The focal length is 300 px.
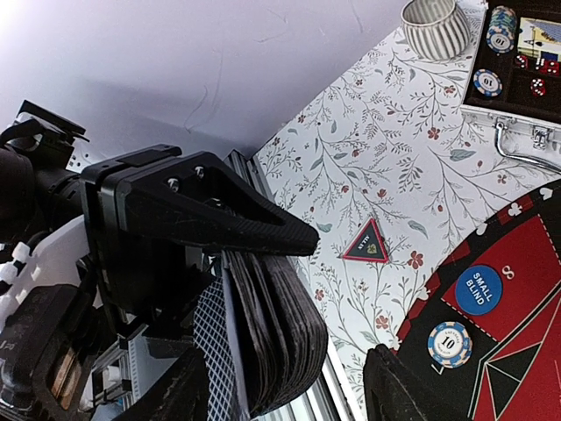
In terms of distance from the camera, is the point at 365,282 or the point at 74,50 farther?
the point at 74,50

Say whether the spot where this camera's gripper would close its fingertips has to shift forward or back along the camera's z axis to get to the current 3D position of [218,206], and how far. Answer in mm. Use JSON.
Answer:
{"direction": "forward", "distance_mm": 52}

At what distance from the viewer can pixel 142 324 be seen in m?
0.145

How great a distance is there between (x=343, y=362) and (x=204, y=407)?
0.262m

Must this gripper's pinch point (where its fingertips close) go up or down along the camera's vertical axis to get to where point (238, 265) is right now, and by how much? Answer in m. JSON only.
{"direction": "up", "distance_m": 0.031}

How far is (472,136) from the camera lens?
301 millimetres

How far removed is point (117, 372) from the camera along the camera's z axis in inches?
24.97

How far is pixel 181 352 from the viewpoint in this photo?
0.439ft

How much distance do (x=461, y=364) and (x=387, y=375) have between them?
217 millimetres

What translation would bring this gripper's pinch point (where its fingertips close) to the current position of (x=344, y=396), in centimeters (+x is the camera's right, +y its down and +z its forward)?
(7.1, 16.4, 19.8)

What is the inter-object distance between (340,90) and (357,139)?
12.2 cm

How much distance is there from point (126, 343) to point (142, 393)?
0.159m

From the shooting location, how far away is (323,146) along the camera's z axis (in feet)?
1.510

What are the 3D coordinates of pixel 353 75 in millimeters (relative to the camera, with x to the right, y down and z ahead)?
(126, -231, 478)

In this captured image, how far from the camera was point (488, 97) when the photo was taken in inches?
11.13

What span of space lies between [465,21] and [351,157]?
0.865 feet

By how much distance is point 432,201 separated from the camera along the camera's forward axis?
31.1 centimetres

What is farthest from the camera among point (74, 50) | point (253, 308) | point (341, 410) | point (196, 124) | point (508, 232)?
point (196, 124)

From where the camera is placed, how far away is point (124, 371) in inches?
24.26

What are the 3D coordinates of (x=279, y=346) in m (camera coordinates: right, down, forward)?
(-0.001, 0.042, 0.085)

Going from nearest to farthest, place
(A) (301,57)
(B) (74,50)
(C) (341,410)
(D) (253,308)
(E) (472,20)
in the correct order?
(D) (253,308), (C) (341,410), (E) (472,20), (B) (74,50), (A) (301,57)

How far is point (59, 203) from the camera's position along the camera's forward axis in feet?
0.465

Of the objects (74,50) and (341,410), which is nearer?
(341,410)

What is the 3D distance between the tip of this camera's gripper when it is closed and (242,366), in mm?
17

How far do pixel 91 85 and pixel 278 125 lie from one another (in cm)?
38.8

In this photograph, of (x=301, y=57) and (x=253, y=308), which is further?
(x=301, y=57)

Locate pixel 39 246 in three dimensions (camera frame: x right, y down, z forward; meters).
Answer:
(-0.099, 0.015, 0.093)
